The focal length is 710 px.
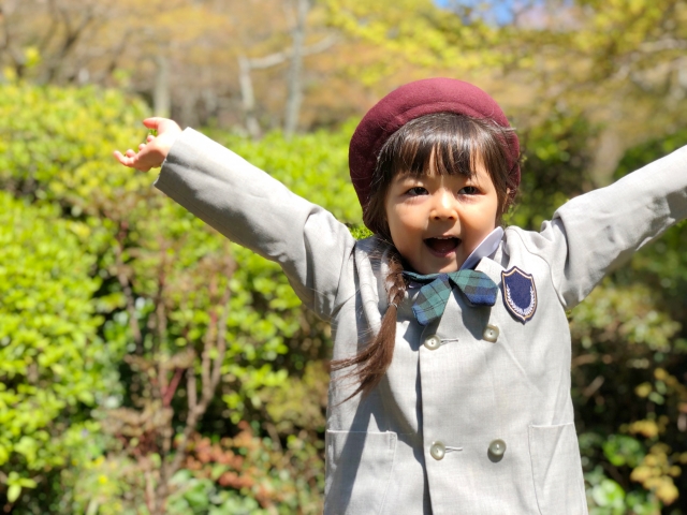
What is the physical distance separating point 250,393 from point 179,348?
1.32 ft

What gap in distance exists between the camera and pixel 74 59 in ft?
33.4

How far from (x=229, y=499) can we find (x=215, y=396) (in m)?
0.50

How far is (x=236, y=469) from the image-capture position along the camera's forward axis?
339 cm

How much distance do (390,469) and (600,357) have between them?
2797 millimetres

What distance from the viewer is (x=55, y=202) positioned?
370 centimetres

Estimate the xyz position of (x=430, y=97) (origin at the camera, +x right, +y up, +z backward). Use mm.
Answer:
(189, 346, -1542)

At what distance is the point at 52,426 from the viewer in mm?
2963

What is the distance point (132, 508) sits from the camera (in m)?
2.98

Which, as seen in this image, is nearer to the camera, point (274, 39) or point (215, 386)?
point (215, 386)

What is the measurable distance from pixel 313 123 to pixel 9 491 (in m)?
21.6

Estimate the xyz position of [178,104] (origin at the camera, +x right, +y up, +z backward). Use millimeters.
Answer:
(-5291, 4911, -22953)

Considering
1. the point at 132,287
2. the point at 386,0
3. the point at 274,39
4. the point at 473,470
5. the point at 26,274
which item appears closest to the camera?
the point at 473,470

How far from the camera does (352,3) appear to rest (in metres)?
9.43

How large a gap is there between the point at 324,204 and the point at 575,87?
8.59 feet

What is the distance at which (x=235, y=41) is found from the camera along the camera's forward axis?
51.2 ft

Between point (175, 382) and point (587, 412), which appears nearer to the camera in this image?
point (175, 382)

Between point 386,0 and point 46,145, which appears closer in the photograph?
point 46,145

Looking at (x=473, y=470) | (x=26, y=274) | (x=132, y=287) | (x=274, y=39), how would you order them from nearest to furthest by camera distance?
(x=473, y=470), (x=26, y=274), (x=132, y=287), (x=274, y=39)

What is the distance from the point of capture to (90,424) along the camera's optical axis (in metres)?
3.10

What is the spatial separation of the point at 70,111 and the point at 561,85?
362 centimetres

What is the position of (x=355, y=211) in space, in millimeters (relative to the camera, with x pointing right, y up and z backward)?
(63, 231, -3621)

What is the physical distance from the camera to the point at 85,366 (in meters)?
3.15
